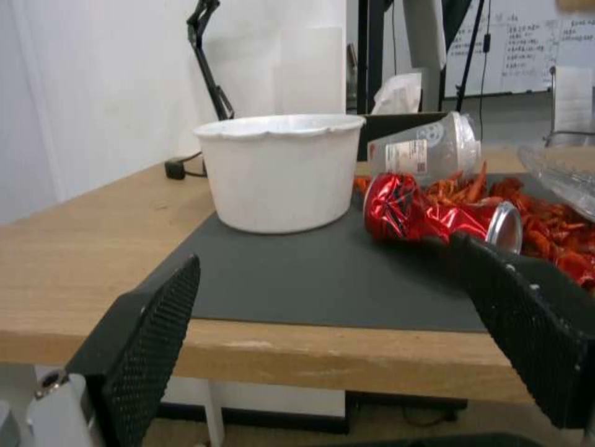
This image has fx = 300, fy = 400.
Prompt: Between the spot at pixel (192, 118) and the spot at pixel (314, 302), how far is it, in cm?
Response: 72.6 centimetres.

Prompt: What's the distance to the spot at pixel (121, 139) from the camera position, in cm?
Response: 87.9 centimetres.

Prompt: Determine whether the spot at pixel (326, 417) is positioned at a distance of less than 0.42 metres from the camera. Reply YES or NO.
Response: NO.

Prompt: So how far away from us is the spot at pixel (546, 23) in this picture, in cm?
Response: 214.1 centimetres.

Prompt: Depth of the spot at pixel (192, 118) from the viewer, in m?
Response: 0.835 metres.

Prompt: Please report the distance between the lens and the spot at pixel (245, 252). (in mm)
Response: 316 millimetres.

